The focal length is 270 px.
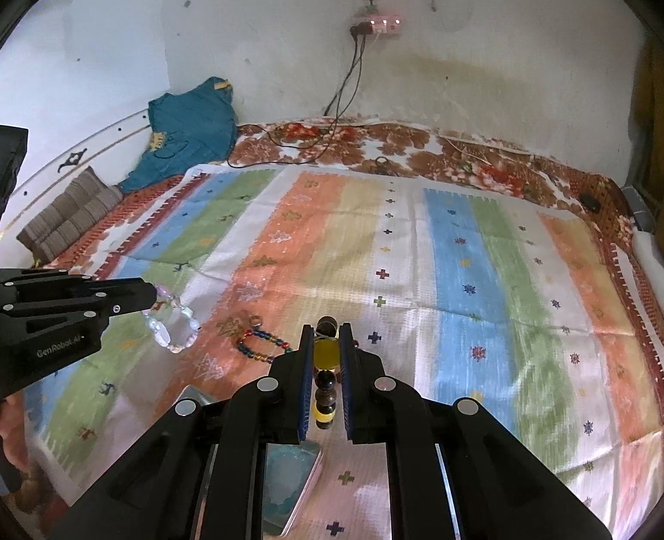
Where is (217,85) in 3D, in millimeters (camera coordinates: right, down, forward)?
(-478, -776, 841)

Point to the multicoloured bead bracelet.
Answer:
[262, 344]

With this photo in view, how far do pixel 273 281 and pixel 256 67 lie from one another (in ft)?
3.053

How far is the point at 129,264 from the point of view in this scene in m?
0.426

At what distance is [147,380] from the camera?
0.846ft

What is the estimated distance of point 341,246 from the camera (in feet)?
1.478

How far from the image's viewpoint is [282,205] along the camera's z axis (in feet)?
1.801

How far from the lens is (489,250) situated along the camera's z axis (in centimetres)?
44.2

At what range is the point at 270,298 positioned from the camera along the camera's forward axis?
14.74 inches

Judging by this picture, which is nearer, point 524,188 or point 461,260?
point 461,260

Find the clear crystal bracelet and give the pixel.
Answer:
(173,323)

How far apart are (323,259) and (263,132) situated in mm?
704

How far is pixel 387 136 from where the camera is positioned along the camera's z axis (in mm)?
792

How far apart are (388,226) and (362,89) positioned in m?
0.629

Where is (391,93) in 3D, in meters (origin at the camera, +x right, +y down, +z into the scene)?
(0.206, -0.615, 0.764)

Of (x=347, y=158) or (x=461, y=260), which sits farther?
(x=347, y=158)

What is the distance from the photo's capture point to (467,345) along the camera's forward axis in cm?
30.2

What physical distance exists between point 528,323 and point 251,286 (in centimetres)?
43.1

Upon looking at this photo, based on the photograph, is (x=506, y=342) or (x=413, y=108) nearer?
(x=506, y=342)
